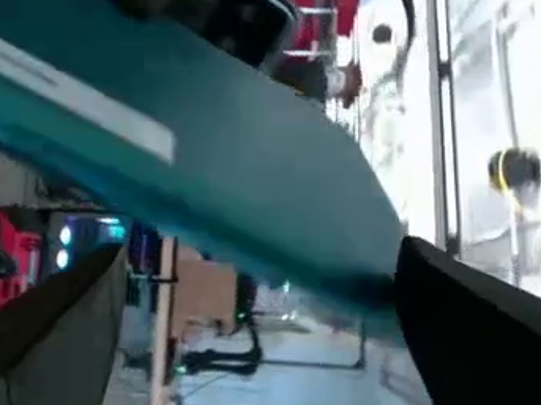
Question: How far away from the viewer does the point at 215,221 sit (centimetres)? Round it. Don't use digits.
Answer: Ten centimetres.

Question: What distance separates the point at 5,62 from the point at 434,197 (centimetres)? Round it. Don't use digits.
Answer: Three hundred seventy centimetres.

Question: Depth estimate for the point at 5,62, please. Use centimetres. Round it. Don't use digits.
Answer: Nine centimetres.

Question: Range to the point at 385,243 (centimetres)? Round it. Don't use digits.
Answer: Thirteen centimetres.

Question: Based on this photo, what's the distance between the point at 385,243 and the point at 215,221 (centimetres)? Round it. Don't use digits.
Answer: Five centimetres.

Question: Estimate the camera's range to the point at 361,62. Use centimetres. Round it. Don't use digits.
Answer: Three hundred sixty-nine centimetres.

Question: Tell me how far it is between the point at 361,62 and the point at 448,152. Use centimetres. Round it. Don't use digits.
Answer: Eighty-seven centimetres.

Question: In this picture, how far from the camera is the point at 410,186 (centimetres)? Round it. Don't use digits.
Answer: Three hundred sixty-seven centimetres.

